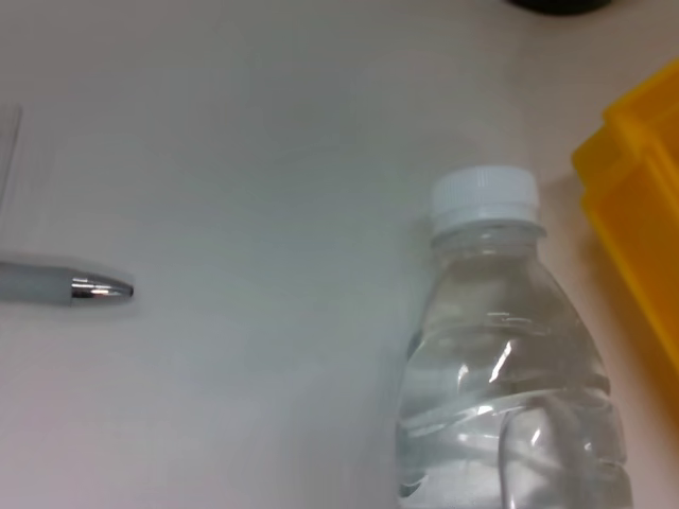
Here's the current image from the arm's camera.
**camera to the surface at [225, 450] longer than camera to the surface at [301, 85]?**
No

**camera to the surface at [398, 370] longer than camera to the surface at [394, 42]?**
No

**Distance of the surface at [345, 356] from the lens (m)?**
0.204

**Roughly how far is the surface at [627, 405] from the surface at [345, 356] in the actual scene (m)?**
0.096

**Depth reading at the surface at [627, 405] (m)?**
0.215

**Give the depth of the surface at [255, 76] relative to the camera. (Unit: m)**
0.225

